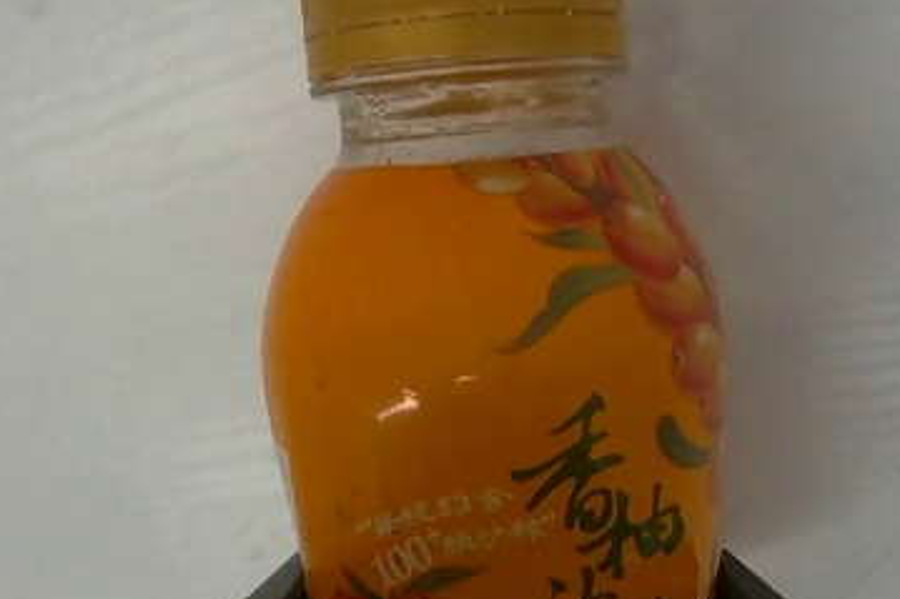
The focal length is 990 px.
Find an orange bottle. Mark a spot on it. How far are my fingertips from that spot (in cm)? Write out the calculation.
Where the fingertips would meet: at (522, 550), depth ≈ 14.9 cm
Orange bottle: at (492, 442), depth ≈ 10.8 cm
Forward = object depth - fingertip depth = 10.8 - 14.9 = -4.1 cm
Right of the fingertips ≈ -0.3 cm
Down from the fingertips ≈ -1.7 cm
Total distance = sqrt(forward^2 + right^2 + down^2) = sqrt((-4.1)^2 + (-0.3)^2 + (-1.7)^2) = 4.4 cm
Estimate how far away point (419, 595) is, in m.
0.113
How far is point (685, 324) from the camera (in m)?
0.117
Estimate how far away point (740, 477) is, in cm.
18.7
